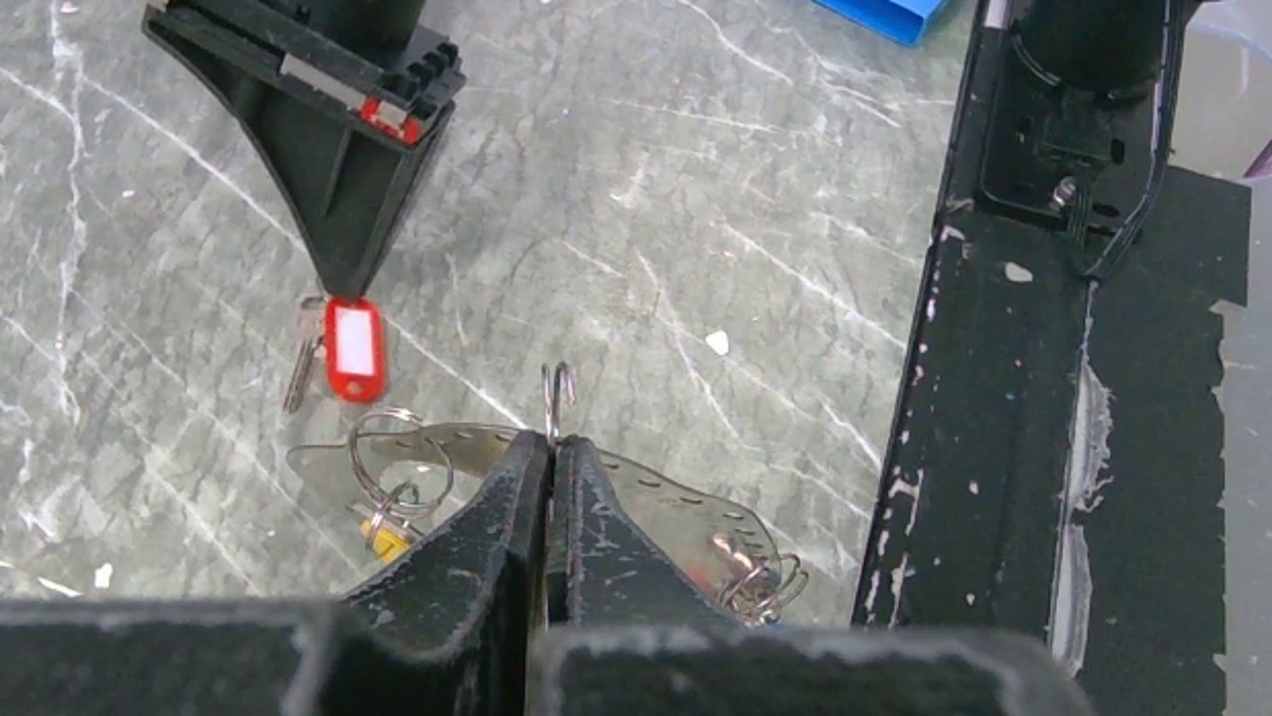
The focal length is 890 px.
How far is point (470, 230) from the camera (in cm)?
38.6
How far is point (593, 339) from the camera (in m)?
0.359
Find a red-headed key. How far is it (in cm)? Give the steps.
Position in the image: (351, 314)
Edge pixels: (354, 300), (354, 401)
Apparent size = 401 - 300 = 101 px
Physical size ≈ 4.1 cm
Depth = focal length · physical size / apparent size = 890 · 4.1 / 101 = 36.1 cm
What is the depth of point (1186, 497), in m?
0.317
